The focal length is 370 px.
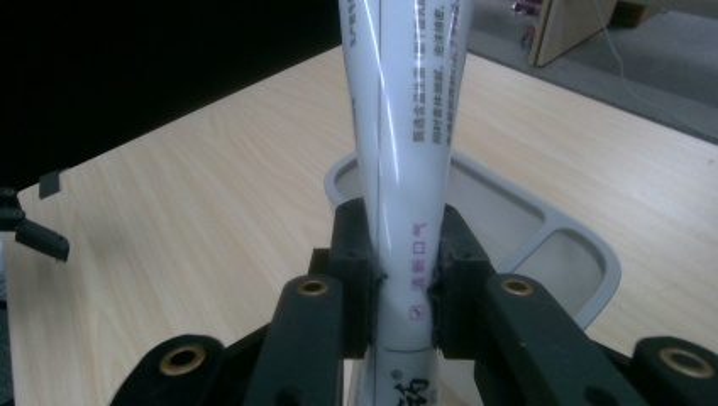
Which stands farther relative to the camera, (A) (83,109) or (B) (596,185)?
(A) (83,109)

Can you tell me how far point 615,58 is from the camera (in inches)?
61.29

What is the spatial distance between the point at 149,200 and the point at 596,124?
0.49m

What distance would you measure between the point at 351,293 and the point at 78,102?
22.04 inches

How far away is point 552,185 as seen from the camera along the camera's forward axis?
344mm

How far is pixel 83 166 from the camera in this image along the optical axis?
44.4cm

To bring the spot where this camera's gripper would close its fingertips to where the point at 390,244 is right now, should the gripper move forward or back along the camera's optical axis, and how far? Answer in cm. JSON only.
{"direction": "back", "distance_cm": 3.0}

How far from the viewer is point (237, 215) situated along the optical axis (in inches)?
14.20

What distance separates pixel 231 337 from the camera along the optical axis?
278 mm

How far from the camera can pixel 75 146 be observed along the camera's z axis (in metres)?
0.49

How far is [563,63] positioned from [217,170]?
166.0 centimetres

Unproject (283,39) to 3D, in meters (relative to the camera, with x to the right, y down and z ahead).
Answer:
(-0.121, -0.265, 0.596)

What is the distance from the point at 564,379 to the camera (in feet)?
0.16

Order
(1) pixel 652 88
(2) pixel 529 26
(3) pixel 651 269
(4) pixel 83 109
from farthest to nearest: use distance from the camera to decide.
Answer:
1. (2) pixel 529 26
2. (1) pixel 652 88
3. (4) pixel 83 109
4. (3) pixel 651 269

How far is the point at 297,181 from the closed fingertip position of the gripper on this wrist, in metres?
0.28

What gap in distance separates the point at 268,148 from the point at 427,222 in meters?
0.37

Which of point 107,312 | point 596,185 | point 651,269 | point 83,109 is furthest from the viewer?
point 83,109

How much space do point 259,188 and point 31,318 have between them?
0.723ft

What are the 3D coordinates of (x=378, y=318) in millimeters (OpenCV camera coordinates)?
(5, 27, 84)

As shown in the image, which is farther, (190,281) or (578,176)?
(578,176)

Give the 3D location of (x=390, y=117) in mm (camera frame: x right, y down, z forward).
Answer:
(7, -18, 77)

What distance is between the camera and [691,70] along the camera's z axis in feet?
4.74

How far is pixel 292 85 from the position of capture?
517 mm

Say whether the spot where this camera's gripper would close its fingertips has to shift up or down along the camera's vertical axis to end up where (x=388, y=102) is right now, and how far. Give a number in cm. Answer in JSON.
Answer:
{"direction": "up", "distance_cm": 2.7}

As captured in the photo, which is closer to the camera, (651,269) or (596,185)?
(651,269)

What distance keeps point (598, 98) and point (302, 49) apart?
1.29m

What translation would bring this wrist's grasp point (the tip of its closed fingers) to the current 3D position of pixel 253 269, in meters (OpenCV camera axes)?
(-0.099, 0.051, 0.204)
